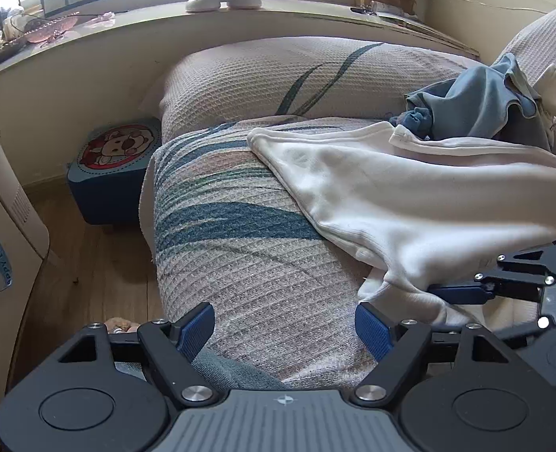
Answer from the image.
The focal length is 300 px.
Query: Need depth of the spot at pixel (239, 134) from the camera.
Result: 15.5 in
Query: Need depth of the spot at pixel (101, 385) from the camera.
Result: 2.1 in
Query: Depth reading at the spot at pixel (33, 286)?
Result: 16.0 in
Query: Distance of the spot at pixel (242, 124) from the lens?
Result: 16.8 in
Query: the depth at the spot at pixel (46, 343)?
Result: 20.3 in
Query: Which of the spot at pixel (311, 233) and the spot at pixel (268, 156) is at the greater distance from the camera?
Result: the spot at pixel (268, 156)
